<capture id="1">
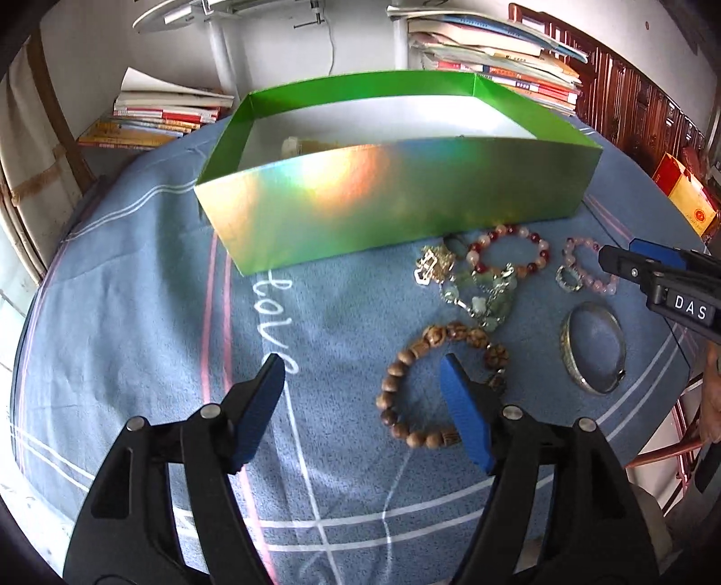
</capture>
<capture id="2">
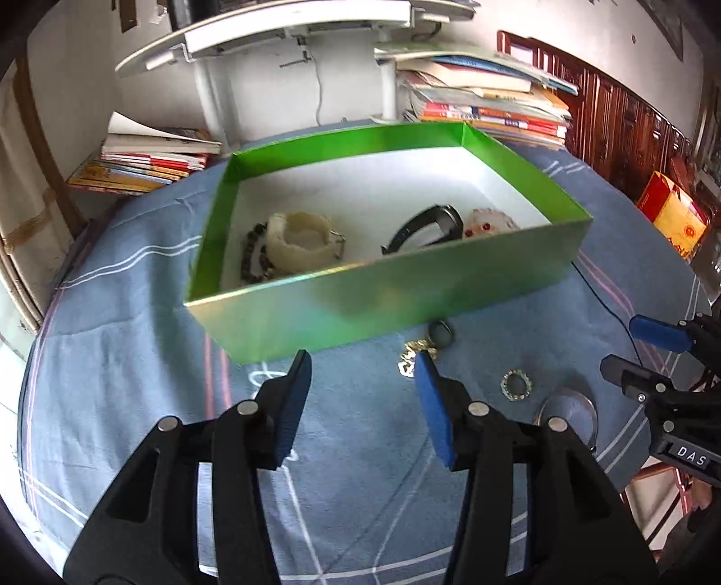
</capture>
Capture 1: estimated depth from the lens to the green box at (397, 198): 14.6 cm
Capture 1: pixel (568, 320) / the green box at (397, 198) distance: 12.4 cm
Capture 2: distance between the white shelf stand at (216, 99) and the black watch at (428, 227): 45.7 cm
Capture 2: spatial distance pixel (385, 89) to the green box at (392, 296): 48.7 cm
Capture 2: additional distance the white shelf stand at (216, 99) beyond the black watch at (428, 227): 12.1 cm
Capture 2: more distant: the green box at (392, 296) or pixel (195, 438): The green box at (392, 296)
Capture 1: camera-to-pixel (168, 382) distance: 13.0 cm
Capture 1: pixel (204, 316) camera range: 15.6 cm
